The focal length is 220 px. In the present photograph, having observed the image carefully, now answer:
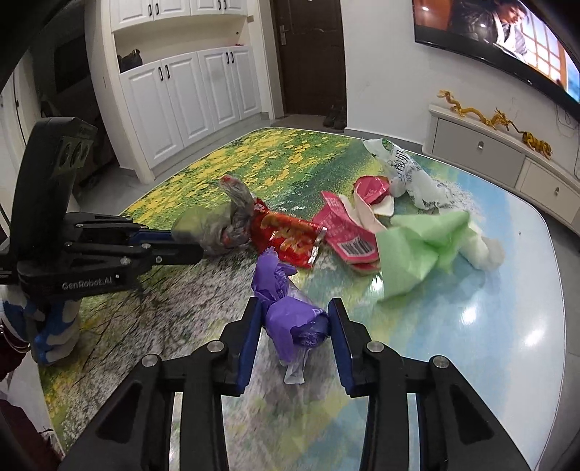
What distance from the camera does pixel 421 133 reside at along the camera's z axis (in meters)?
1.189

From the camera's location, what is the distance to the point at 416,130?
1.194 metres

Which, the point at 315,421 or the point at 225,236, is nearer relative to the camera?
the point at 315,421

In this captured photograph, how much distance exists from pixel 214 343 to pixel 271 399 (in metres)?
0.061

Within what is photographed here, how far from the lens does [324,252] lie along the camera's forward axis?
7.07 inches

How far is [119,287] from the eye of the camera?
0.097m

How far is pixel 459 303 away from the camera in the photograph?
13.1 centimetres

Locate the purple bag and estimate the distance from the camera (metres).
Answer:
(290, 312), 0.102 metres

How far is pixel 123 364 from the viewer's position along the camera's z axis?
11.8cm

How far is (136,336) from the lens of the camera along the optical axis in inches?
5.39

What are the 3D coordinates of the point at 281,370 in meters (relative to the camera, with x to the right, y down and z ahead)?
(-0.008, 0.074, 0.119)

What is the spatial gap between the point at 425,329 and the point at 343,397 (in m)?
0.070

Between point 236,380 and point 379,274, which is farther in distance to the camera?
point 379,274

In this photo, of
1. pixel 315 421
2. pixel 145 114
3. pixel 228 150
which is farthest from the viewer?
pixel 145 114

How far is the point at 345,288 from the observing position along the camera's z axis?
0.154 m

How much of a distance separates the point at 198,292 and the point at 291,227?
0.298ft

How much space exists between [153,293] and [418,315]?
0.212 m

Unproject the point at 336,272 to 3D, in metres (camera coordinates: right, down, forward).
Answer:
(0.031, 0.019, 0.165)
